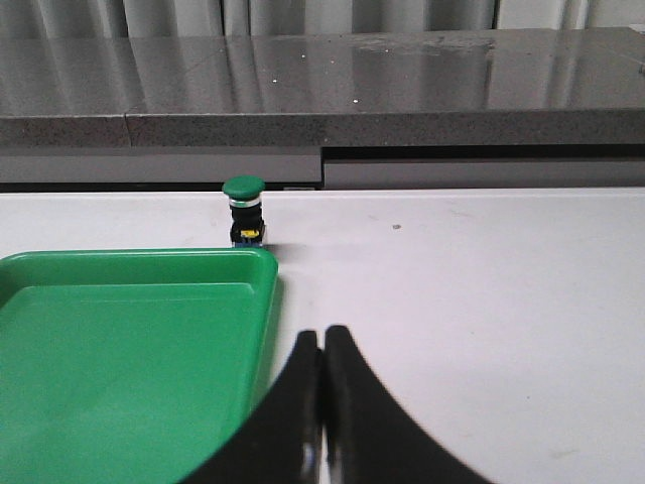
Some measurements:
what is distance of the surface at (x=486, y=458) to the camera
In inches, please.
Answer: It's about 11.3 in away.
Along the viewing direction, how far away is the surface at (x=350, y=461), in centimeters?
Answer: Maybe 6.6 cm.
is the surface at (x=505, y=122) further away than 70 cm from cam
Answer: nope
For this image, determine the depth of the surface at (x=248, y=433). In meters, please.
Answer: The depth is 0.073 m.
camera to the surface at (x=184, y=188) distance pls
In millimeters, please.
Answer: 629 mm.
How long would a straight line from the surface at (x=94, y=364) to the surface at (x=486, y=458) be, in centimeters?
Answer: Around 27.0 cm.
